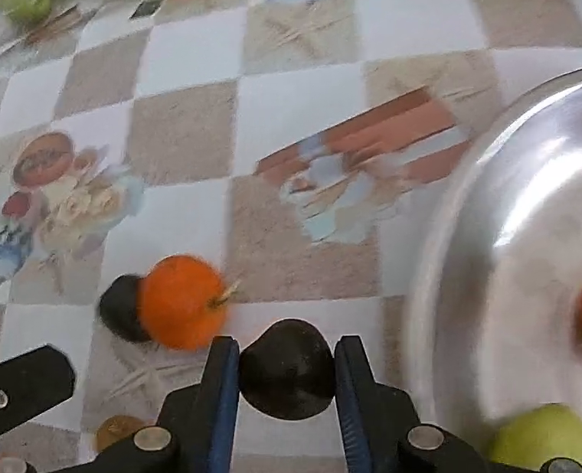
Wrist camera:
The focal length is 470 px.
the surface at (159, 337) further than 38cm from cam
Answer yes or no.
no
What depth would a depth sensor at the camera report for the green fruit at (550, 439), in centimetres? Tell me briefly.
Looks like 11.4cm.
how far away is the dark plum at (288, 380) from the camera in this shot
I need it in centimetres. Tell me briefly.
Around 12.2cm.
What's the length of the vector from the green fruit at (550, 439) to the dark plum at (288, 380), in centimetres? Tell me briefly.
Best guess: 8.1cm.
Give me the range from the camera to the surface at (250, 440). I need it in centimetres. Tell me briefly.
16.7cm or so.
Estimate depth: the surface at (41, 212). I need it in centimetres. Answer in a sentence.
It's roughly 24.2cm from the lens.
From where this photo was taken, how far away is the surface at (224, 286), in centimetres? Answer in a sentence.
The depth is 17.9cm.
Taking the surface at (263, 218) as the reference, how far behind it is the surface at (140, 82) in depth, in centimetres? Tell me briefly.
About 5.7cm.
